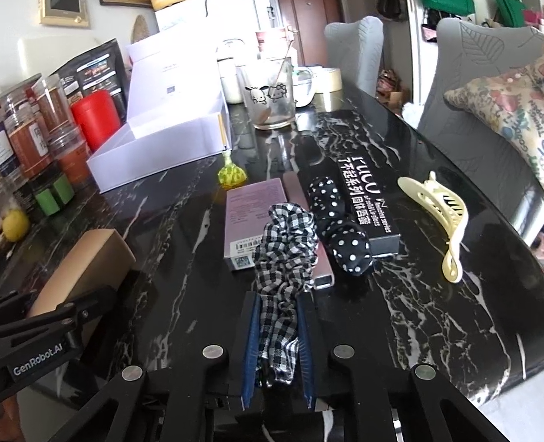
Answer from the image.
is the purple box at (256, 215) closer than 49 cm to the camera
Yes
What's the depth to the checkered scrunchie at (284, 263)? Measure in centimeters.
12.8
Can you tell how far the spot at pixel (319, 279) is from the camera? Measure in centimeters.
15.3
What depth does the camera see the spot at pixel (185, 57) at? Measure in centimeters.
54.0
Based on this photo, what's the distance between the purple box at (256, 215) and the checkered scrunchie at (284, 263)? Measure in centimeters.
8.3
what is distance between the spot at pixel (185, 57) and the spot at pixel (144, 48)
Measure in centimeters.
13.3
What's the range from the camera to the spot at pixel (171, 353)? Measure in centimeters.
14.0
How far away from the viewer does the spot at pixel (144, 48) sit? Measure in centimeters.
53.4
